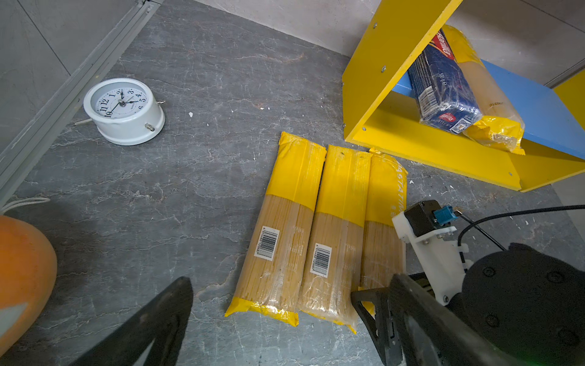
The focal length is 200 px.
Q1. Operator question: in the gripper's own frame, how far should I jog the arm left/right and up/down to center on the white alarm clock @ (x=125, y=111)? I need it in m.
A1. left by 0.233 m, then up by 0.032 m

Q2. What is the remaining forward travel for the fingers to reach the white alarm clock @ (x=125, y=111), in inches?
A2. 9.3 in

